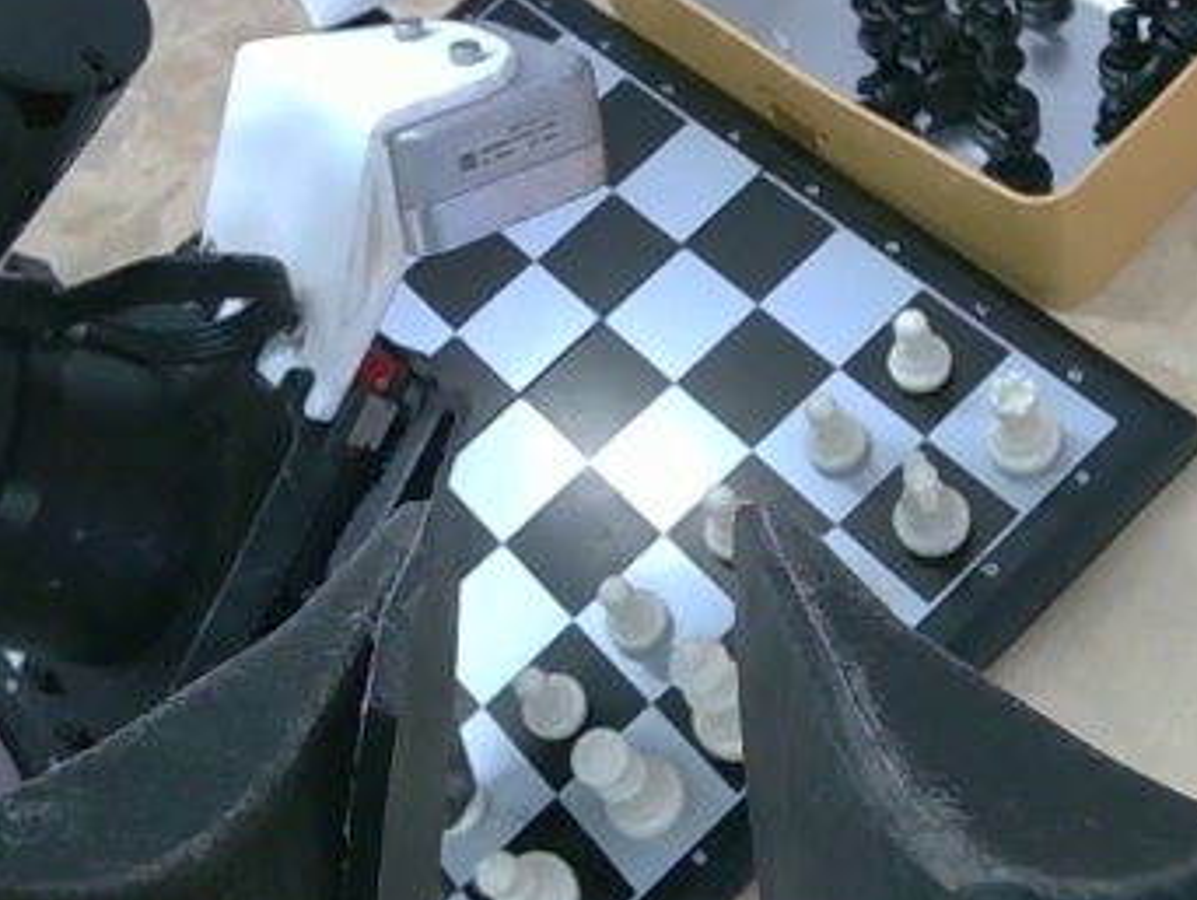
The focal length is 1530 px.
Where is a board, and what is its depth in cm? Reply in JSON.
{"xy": [638, 327], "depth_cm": 42.6}
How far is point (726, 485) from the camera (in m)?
0.392
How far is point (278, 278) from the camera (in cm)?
25.3
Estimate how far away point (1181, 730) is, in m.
0.342
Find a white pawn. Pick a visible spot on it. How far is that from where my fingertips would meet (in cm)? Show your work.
Where the fingertips would meet: at (592, 534), depth: about 15.0 cm
White pawn: at (638, 782), depth: about 35.0 cm
Forward = object depth - fingertip depth = 35.0 - 15.0 = 20.0 cm
Right of the fingertips: about 0.8 cm
Down from the fingertips: about 7.8 cm
Straight-line distance = sqrt(forward^2 + right^2 + down^2) = sqrt(20.0^2 + 0.8^2 + 7.8^2) = 21.5 cm
